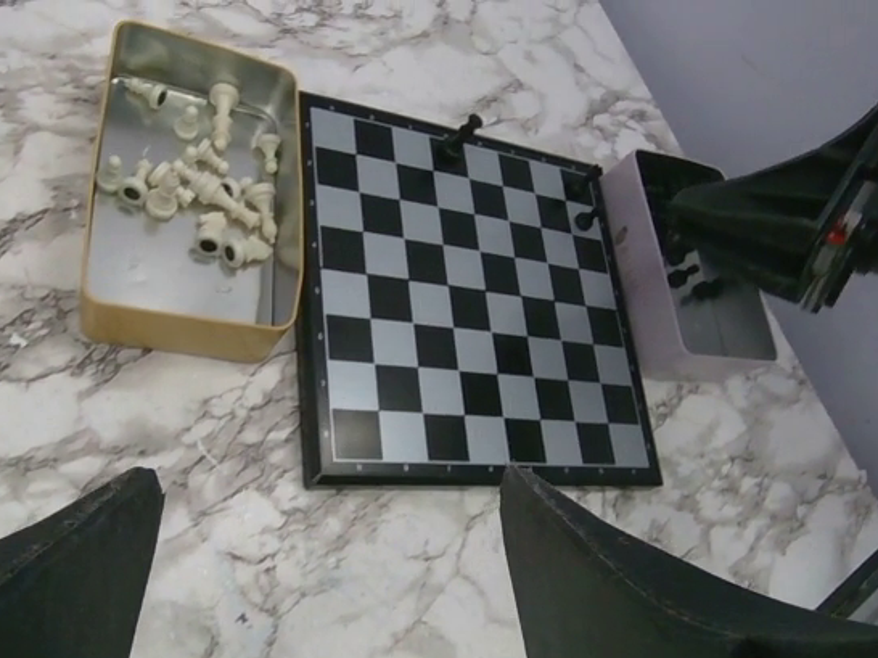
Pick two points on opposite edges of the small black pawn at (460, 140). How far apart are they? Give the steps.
True size ≈ 4.1 cm
Endpoints: (442, 159), (482, 119)
Size in pixels = √((482 − 442)² + (159 − 119)²) = 57 px
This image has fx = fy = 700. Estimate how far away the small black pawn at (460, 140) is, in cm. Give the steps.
Distance = focal length × true size / size in pixels = 700 × 4.1 / 57 = 50.4 cm
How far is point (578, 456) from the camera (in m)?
0.495
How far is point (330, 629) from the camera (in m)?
0.400
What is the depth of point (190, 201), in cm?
44.6
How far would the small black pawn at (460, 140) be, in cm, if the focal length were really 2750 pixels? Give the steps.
Distance = focal length × true size / size in pixels = 2750 × 4.1 / 57 = 197.8 cm
